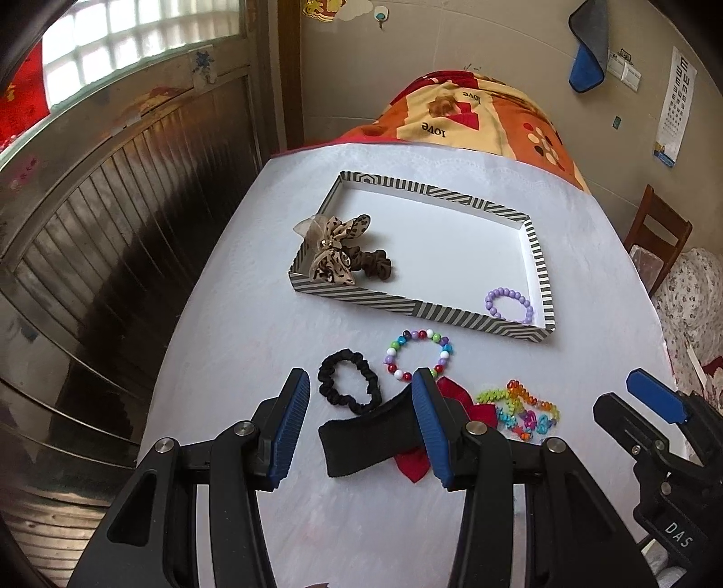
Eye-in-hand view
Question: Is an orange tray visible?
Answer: Nope

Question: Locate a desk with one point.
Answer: column 252, row 326

